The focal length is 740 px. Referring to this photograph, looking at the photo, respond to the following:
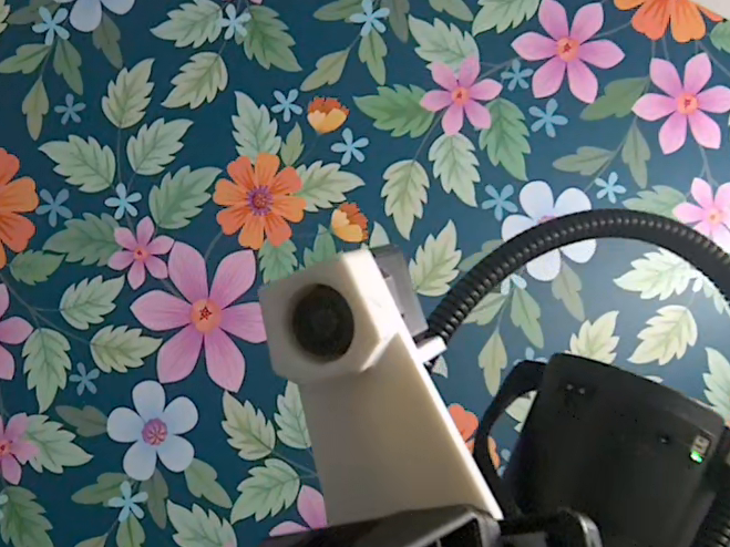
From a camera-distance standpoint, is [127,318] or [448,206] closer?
[127,318]

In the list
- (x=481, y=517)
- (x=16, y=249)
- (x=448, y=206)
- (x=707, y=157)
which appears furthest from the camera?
(x=707, y=157)

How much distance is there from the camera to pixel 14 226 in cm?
67.9

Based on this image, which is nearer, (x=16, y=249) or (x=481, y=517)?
(x=481, y=517)

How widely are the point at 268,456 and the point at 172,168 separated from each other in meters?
0.280

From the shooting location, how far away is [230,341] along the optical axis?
27.91 inches

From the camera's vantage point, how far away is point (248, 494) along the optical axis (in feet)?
2.289

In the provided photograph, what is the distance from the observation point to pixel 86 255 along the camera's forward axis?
2.263 ft

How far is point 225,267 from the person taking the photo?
716 millimetres

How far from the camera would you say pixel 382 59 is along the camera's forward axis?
2.548 feet

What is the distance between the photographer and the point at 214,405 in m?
0.699

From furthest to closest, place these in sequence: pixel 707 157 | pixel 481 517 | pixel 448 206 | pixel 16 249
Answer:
1. pixel 707 157
2. pixel 448 206
3. pixel 16 249
4. pixel 481 517

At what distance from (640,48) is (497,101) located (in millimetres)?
149

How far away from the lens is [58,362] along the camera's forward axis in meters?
0.672

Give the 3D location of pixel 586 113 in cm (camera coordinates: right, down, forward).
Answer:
(20.3, -14.4, 81.0)

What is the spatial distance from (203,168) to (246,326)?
152 mm

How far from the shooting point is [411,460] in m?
0.225

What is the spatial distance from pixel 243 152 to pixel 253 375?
0.679 ft

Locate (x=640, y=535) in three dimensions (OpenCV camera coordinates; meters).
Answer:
(0.084, 0.079, 0.260)

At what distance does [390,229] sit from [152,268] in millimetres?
236

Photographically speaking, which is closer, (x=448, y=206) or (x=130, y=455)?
(x=130, y=455)

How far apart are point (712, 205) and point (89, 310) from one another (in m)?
0.614

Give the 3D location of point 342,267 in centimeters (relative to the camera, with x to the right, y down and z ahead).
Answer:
(-0.9, -0.1, 21.5)
